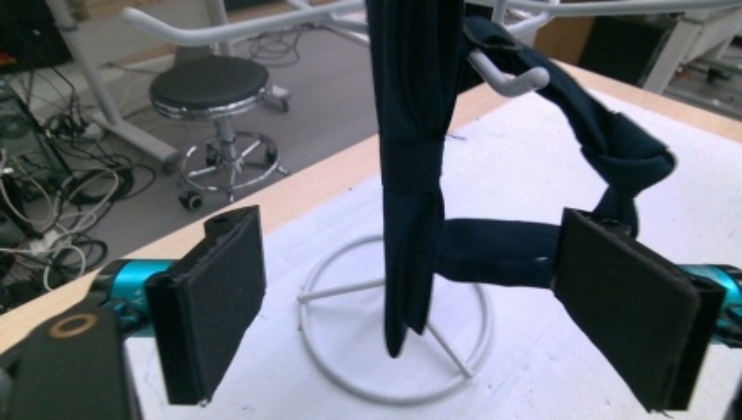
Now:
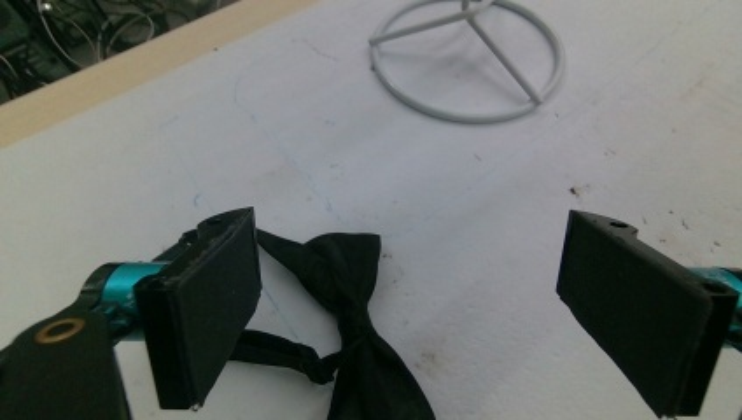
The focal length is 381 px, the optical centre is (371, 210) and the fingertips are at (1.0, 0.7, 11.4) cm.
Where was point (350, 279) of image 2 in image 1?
out of view
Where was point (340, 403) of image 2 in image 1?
out of view
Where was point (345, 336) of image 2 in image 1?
out of view
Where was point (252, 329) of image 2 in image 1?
out of view
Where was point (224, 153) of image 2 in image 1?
out of view
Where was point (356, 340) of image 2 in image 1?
out of view
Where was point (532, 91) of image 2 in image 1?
[461, 363]
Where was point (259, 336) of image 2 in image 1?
out of view
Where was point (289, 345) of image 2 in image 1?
out of view
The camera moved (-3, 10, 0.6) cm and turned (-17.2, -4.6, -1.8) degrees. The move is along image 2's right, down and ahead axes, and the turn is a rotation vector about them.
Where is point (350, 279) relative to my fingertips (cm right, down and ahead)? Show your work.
In image 1: out of view, so can't triangulate
Depth by eye ≈ 18.4 cm
Right of the camera = (x − centre x) × depth / focal length = (350 − 371) × 18.4 / 381 = -1.0 cm
Down from the camera = (y − centre y) × depth / focal length = (279 − 210) × 18.4 / 381 = 3.3 cm
From the fingertips = (right, down, depth) − fingertips = (-1.0, 3.3, 18.4) − (1.0, 0.7, 11.4) = (-2.0, 2.6, 7.0) cm
Between the fingers? no
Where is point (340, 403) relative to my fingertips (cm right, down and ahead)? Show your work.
In image 1: out of view, so can't triangulate
Depth by eye ≈ 15.8 cm
Right of the camera = (x − centre x) × depth / focal length = (340 − 371) × 15.8 / 381 = -1.3 cm
Down from the camera = (y − centre y) × depth / focal length = (403 − 210) × 15.8 / 381 = 8.0 cm
From the fingertips = (right, down, depth) − fingertips = (-1.3, 8.0, 15.8) − (1.0, 0.7, 11.4) = (-2.3, 7.3, 4.4) cm
Between the fingers? no
